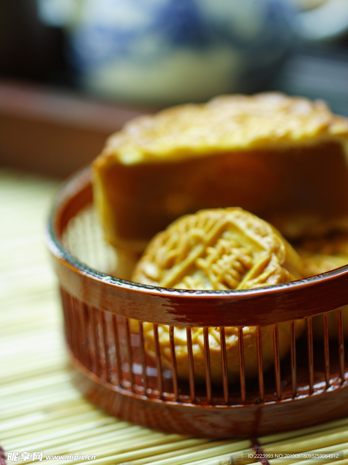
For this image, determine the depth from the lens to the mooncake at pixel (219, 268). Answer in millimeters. 235 mm.
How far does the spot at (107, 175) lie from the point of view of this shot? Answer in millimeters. 281 mm.
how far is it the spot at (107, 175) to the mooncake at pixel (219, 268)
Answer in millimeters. 65 mm.
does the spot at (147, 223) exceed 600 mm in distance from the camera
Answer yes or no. No.
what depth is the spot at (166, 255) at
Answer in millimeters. 246 mm.
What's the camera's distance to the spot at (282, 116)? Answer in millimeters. 283 mm.
